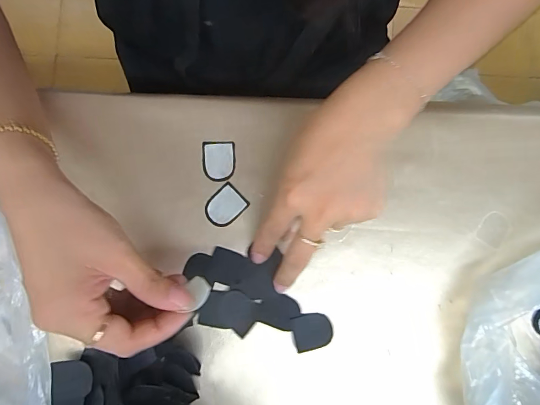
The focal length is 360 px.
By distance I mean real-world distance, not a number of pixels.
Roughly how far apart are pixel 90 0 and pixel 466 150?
1281 mm

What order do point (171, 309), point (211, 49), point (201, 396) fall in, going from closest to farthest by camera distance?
1. point (171, 309)
2. point (201, 396)
3. point (211, 49)

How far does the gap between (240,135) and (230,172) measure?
0.04 meters

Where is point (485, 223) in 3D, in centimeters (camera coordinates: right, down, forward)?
(18.1, 1.8, 30.4)

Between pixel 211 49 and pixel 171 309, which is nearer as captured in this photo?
pixel 171 309

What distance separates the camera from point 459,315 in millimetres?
297

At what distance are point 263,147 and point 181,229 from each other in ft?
0.33

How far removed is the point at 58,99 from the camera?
30.9 centimetres

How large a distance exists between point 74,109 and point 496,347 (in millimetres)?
387

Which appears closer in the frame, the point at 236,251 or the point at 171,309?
the point at 171,309

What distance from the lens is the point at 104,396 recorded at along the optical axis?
11.22 inches

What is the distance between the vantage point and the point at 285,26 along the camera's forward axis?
39.1 cm

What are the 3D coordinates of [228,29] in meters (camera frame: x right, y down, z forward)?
(-0.044, -0.185, 0.389)

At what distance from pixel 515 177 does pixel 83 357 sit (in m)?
0.39

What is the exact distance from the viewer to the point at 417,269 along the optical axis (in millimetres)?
302

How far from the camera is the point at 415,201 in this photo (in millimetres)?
307

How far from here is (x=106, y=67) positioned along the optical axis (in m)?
1.19

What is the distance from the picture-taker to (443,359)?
0.973 ft

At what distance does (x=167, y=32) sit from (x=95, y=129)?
0.498 feet

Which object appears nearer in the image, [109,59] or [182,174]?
[182,174]

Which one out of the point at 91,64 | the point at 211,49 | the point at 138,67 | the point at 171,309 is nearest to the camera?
the point at 171,309

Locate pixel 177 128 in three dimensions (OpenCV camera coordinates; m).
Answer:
(-0.080, -0.064, 0.315)

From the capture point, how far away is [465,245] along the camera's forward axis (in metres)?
0.30
